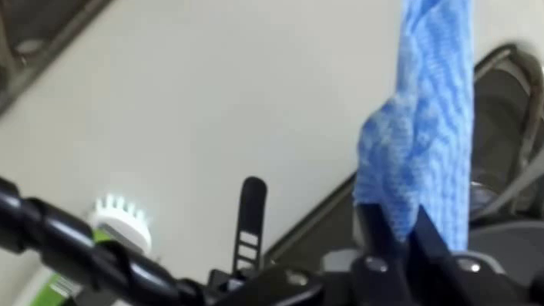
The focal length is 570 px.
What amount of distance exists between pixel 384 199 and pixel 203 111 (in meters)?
0.18

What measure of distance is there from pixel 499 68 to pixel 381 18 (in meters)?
0.09

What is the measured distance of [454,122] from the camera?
0.15m

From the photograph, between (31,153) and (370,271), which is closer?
(370,271)

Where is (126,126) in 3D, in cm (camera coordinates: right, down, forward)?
(-7.9, -1.4, 31.2)

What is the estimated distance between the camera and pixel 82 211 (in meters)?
0.33

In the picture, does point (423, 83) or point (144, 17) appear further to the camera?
point (144, 17)

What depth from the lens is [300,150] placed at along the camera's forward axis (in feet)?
1.11

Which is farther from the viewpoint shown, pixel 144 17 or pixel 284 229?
pixel 284 229

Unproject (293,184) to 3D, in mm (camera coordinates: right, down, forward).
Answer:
(13, 20, 347)

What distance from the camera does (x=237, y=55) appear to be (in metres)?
0.31

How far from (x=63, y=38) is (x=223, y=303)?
22.0 cm

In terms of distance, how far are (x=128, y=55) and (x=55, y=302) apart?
5.36 inches

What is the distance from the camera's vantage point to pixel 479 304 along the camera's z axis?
0.10 metres

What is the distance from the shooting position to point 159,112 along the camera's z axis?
313 millimetres

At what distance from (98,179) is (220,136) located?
7.3 cm

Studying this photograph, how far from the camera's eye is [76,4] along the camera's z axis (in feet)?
0.94

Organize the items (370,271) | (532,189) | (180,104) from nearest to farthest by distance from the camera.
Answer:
(370,271) → (532,189) → (180,104)

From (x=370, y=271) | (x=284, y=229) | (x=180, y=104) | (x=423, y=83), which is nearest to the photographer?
(x=370, y=271)

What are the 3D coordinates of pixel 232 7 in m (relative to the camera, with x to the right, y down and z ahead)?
(-0.020, -0.075, 0.298)

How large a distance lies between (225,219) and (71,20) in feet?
0.47

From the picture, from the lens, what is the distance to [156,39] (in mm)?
297

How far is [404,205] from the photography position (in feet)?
0.48
